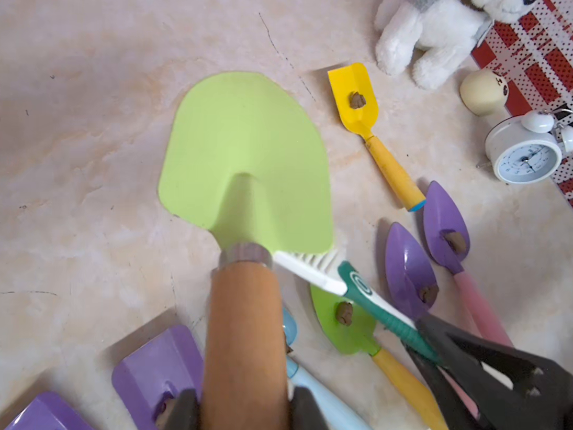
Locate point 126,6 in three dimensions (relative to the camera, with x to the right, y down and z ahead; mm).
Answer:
(-199, -242, 409)

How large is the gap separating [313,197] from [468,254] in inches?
16.59

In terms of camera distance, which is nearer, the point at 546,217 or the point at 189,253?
the point at 189,253

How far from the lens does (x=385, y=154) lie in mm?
472

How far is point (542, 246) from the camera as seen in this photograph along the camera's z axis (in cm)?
56.0

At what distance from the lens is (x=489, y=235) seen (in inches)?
20.73

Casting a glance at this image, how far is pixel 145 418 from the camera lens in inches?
11.18

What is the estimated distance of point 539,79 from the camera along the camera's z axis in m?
0.65

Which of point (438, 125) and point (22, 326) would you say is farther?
point (438, 125)

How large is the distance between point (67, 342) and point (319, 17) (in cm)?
51.4

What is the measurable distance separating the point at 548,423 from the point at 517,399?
0.55 inches

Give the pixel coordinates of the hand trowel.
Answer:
(245, 164)

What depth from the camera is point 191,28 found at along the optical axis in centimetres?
43.7

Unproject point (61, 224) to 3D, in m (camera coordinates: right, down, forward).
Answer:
(-0.213, 0.008, 0.309)

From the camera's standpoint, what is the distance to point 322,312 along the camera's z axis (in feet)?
1.25

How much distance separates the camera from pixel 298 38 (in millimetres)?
505

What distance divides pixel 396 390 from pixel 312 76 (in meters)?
0.37

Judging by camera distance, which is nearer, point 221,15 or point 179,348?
point 179,348
